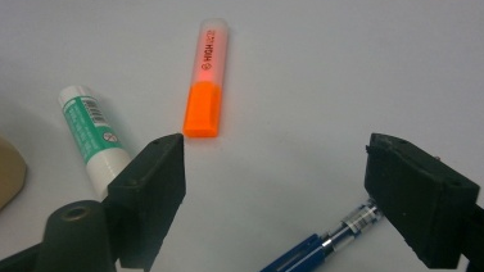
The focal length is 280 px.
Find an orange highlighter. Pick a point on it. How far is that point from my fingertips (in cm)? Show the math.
Where the fingertips would meet: at (271, 150), depth ≈ 11.2 cm
Orange highlighter: at (202, 118), depth ≈ 19.2 cm
Ahead = object depth - fingertip depth = 19.2 - 11.2 = 8.0 cm
Right of the fingertips ≈ -4.1 cm
Down from the fingertips ≈ -1.7 cm
Straight-line distance = √(ahead² + right² + down²) = √(8.0² + (-4.1)² + (-1.7)²) = 9.1 cm
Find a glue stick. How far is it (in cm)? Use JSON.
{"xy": [105, 157], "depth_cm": 16.7}
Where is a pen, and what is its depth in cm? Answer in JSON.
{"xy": [303, 258], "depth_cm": 14.2}
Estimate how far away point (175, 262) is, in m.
0.156
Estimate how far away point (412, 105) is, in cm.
19.9
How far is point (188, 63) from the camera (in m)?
0.241
